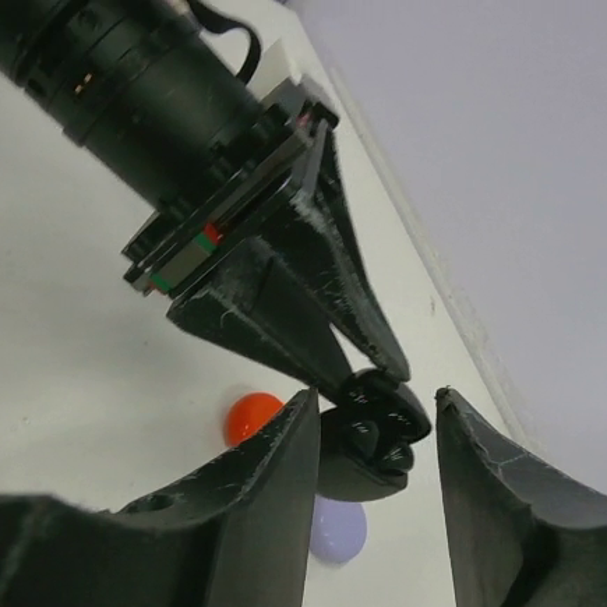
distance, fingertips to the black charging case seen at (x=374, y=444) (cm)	5
